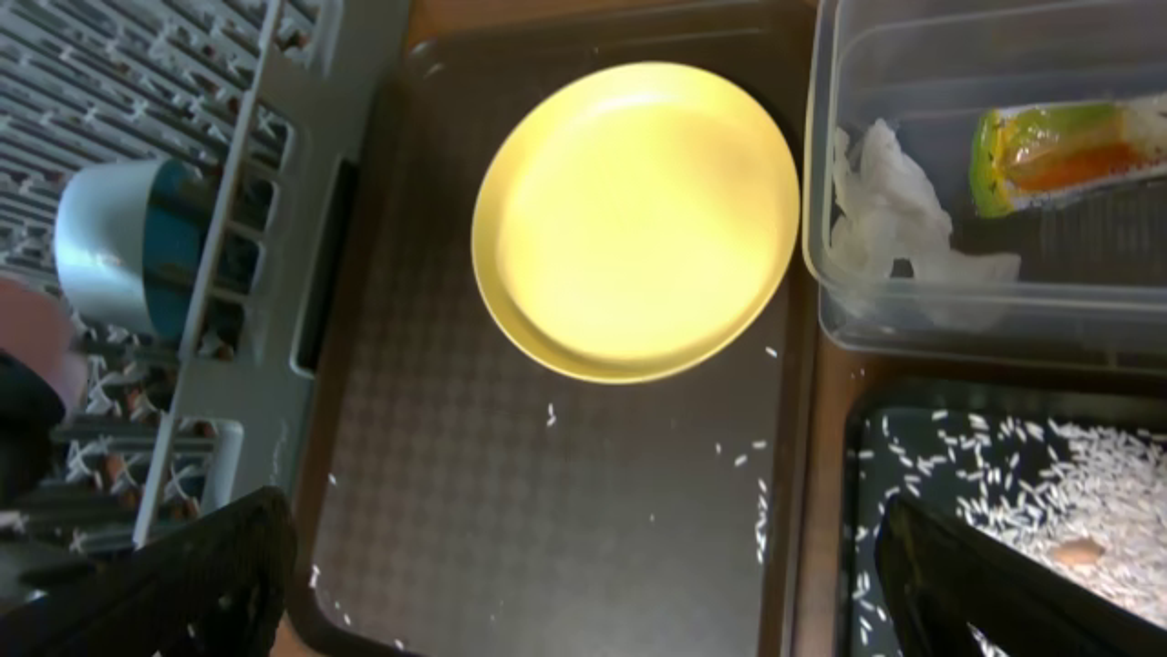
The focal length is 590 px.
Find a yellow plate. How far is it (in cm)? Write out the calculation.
Pixel: (635, 219)
Edge pixels: (513, 344), (756, 101)
Size in pixels = sqrt((756 - 513)**2 + (344 - 101)**2) = 344 px
Physical size ~ 19.0 cm
Depth = focal length * physical size / size in pixels = 590 * 19.0 / 344 = 32.6 cm
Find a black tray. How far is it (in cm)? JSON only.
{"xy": [910, 457], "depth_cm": 27.0}
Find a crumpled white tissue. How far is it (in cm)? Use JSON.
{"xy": [887, 203], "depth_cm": 27.8}
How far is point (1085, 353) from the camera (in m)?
0.25
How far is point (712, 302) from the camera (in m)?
0.32
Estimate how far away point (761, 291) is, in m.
0.31
